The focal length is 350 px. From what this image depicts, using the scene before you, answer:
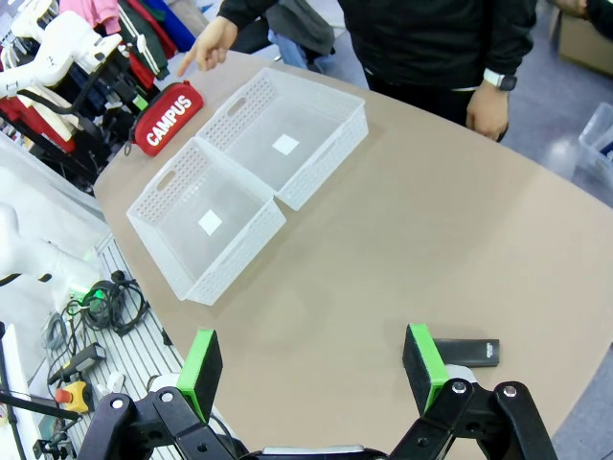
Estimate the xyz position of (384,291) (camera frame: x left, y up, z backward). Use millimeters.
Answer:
(-104, -76, -460)

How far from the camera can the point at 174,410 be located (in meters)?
0.087

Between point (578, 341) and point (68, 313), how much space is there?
1141 mm

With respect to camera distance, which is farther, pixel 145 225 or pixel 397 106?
pixel 145 225

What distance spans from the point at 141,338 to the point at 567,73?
2.366 meters

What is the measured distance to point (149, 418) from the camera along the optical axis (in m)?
0.087

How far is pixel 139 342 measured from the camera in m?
0.768

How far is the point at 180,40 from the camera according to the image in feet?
5.688

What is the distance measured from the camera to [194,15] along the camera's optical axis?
7.141 feet

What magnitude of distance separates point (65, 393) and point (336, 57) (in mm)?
2455

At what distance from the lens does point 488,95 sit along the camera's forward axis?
56.5 centimetres

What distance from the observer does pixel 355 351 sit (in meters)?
0.438

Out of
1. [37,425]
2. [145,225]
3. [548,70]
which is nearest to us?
[145,225]

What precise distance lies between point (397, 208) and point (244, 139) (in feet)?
1.238

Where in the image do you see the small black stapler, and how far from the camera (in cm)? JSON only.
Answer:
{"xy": [469, 352], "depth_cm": 35.2}

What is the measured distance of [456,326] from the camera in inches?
15.80

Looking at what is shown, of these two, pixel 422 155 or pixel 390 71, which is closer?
pixel 422 155

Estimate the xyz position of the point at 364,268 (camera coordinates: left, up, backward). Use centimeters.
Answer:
(-8.1, -4.7, -48.6)
